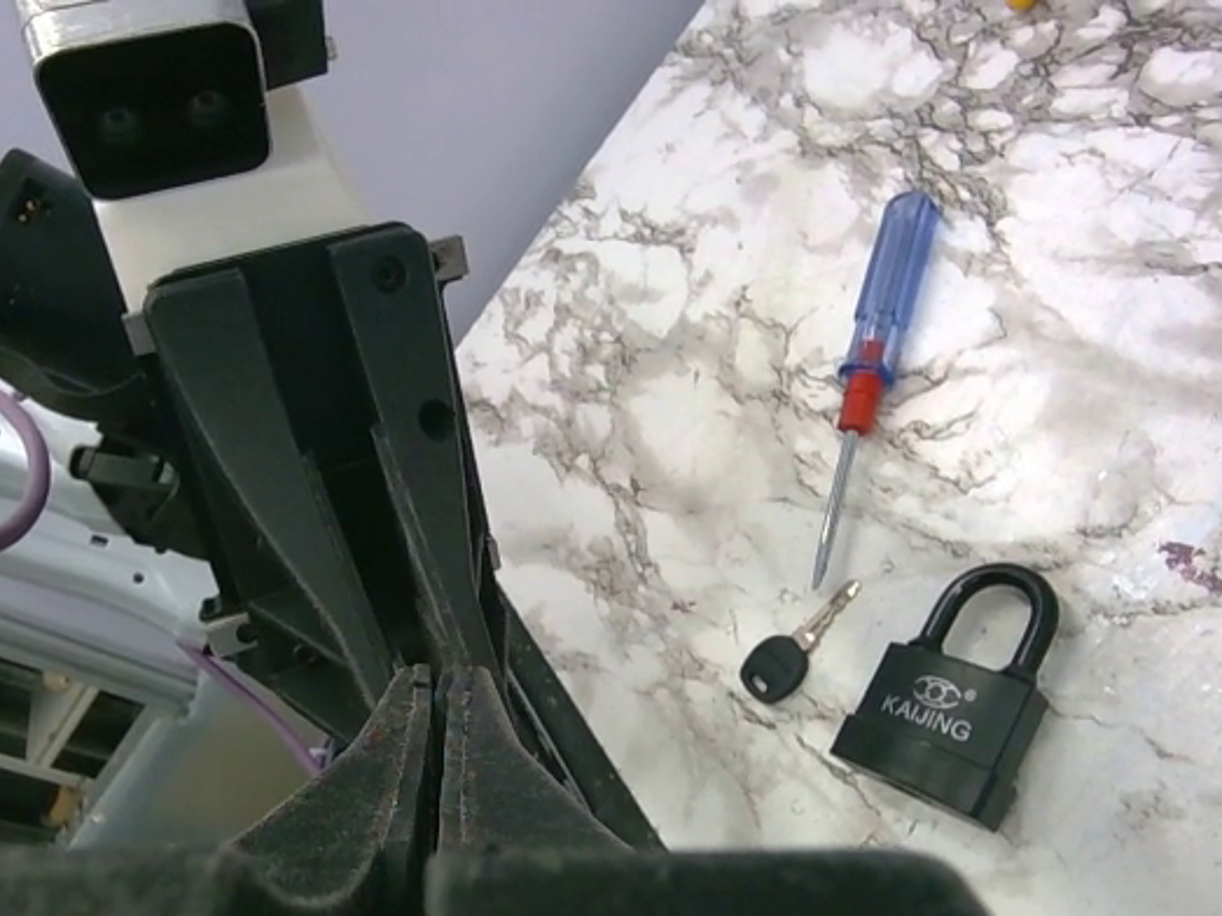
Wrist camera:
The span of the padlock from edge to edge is 51 mm.
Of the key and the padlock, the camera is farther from the key.
